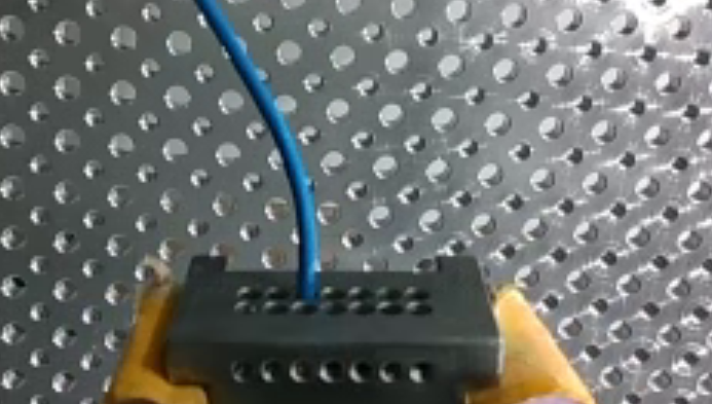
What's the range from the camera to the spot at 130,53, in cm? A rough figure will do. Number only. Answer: 33
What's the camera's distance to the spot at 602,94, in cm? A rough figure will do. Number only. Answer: 35
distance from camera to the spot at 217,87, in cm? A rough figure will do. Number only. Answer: 34
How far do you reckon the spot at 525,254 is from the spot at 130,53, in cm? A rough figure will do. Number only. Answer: 17
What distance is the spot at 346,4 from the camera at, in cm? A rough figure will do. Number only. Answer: 33
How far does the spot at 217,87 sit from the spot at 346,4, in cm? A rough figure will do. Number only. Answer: 6
